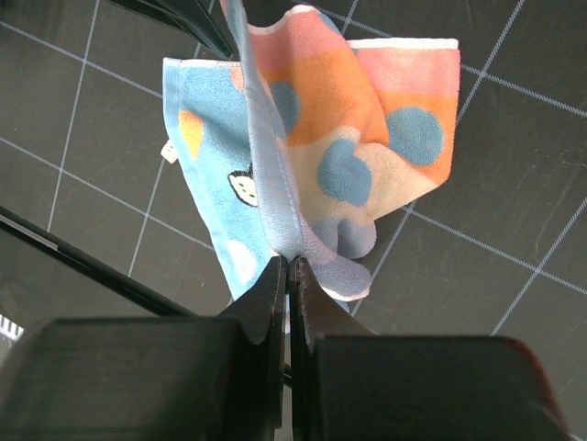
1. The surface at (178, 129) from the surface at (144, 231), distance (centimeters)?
11.0
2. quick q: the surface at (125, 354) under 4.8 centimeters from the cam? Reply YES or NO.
YES
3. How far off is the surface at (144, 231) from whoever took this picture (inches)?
13.7
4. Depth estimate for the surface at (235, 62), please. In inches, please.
11.5
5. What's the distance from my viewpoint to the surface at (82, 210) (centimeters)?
36.2
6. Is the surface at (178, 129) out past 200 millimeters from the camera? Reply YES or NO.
YES
